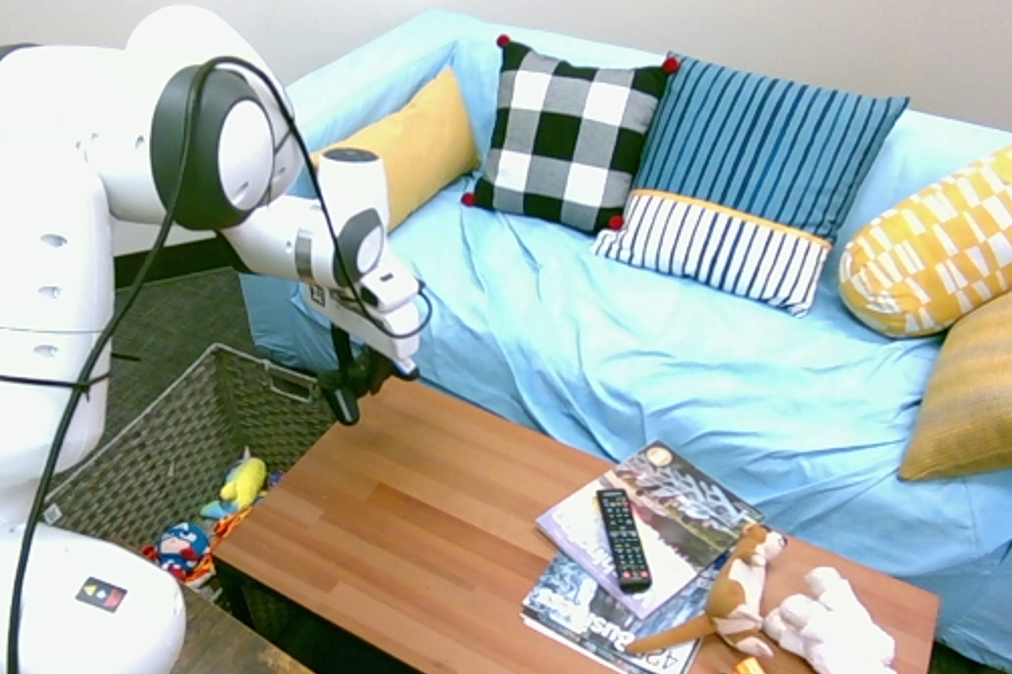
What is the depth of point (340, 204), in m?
0.942
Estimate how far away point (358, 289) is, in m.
1.053
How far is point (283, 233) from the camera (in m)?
0.938
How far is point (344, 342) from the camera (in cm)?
119.4
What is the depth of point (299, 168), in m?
0.747
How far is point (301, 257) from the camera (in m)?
0.942
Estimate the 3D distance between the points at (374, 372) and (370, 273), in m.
0.167
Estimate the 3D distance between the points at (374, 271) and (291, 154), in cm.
34.0
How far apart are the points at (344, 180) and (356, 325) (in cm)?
22.4
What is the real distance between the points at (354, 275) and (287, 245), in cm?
8.4
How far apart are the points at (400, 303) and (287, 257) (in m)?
0.176
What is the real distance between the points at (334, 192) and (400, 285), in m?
0.154
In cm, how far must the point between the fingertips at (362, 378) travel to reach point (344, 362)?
3.6
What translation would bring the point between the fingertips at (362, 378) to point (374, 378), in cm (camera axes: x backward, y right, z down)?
4.0, 2.0, 0.3
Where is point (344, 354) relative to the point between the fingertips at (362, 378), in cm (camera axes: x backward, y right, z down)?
1.7, -2.5, -3.4
